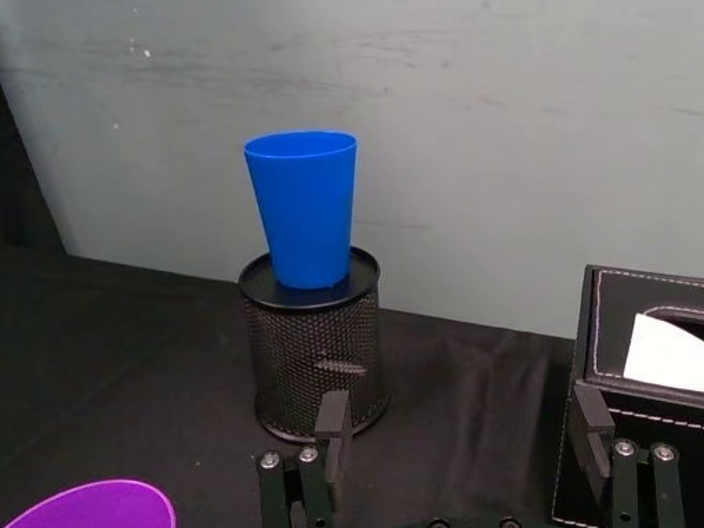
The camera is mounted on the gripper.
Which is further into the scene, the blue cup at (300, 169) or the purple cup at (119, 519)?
That would be the blue cup.
